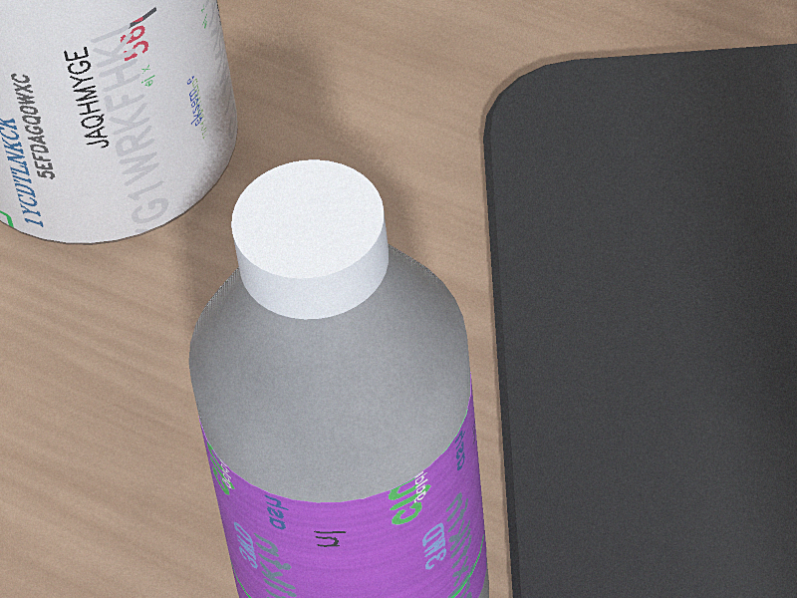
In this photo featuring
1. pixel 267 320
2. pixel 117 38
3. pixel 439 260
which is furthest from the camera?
pixel 439 260

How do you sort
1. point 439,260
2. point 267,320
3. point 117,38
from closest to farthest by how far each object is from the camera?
point 267,320, point 117,38, point 439,260

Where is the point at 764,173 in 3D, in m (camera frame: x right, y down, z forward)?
(0.093, -0.032, 0.722)

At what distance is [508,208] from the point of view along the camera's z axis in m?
0.721

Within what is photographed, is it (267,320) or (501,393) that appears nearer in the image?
(267,320)

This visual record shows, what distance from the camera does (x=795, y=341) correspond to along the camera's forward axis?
689 mm

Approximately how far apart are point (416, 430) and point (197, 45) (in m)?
0.166

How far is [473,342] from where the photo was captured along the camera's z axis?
70.8cm

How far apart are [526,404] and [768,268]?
0.072 m

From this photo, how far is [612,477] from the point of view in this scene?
66.9 centimetres

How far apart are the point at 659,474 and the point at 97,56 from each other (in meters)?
0.167

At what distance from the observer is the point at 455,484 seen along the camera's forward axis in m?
0.601

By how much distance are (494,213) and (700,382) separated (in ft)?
0.243

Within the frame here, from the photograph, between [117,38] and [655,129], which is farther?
[655,129]

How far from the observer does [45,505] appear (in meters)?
0.688

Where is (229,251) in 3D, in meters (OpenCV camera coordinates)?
(-0.044, -0.012, 0.732)

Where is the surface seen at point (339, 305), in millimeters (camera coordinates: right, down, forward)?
(-12, 1, 554)

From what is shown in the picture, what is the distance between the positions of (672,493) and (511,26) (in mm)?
166

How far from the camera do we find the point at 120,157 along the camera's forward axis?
2.321 feet

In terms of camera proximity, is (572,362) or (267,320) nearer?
(267,320)

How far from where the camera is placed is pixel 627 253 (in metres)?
0.709

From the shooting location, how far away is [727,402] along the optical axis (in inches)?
26.75

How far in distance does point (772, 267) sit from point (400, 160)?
0.106m
